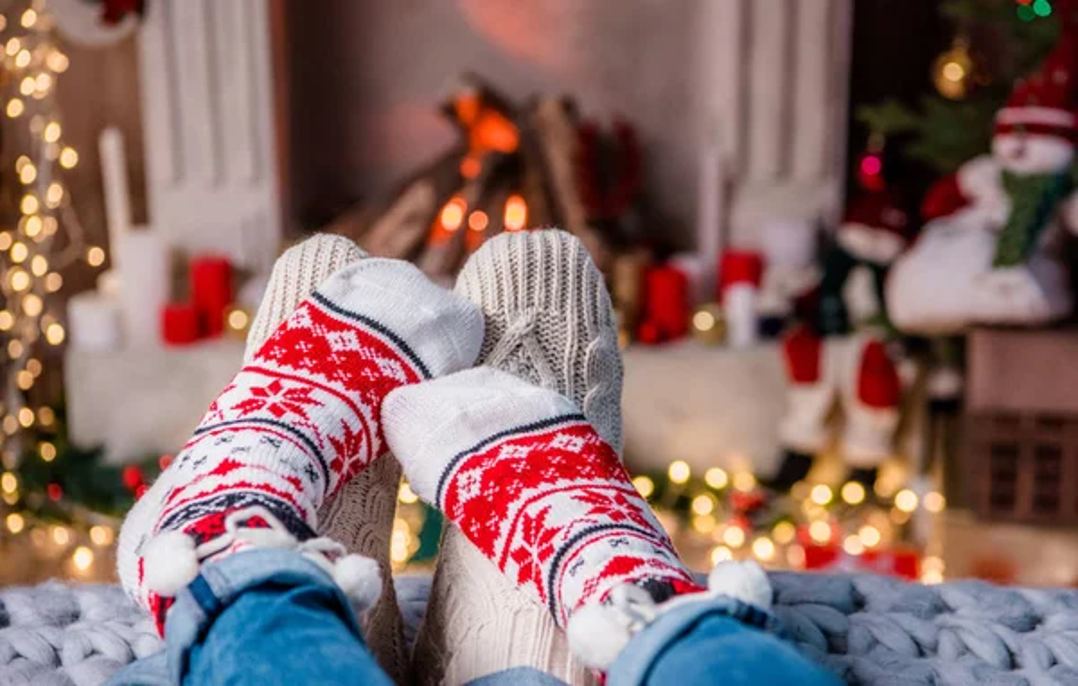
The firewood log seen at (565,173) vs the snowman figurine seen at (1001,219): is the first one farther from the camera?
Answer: yes
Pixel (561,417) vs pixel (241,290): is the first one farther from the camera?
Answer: no
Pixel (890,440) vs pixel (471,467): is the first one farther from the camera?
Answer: yes
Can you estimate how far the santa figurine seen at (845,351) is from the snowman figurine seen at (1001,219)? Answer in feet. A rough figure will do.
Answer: 1 foot
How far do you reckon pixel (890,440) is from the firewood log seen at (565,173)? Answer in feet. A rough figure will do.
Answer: 2 feet
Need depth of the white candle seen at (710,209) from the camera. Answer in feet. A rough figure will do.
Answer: 8 feet
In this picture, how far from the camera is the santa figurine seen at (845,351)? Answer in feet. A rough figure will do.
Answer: 8 feet
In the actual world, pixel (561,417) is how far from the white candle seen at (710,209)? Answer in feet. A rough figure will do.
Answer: 4 feet
